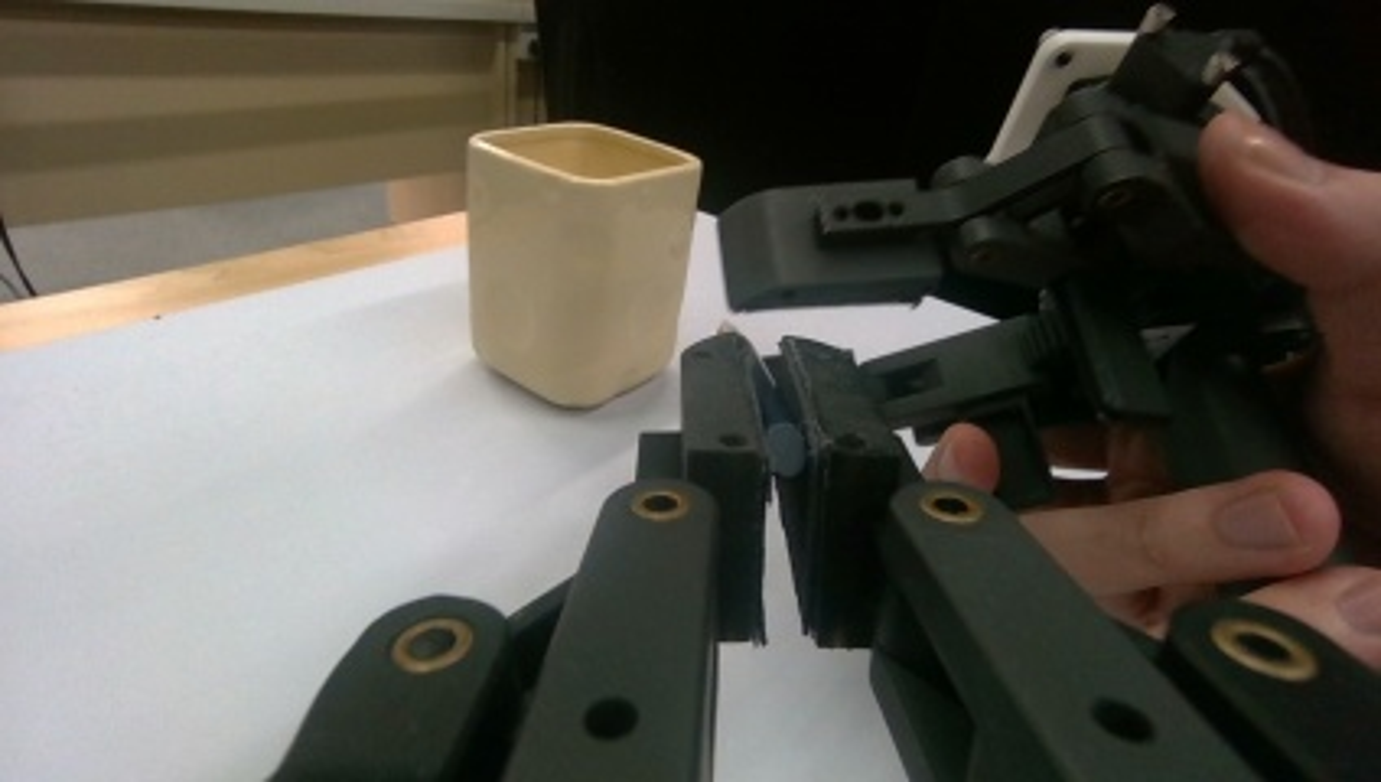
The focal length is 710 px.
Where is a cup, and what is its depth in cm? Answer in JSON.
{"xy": [578, 265], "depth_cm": 28.9}
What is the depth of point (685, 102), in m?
1.220
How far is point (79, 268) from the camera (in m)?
1.791
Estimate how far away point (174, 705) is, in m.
0.191
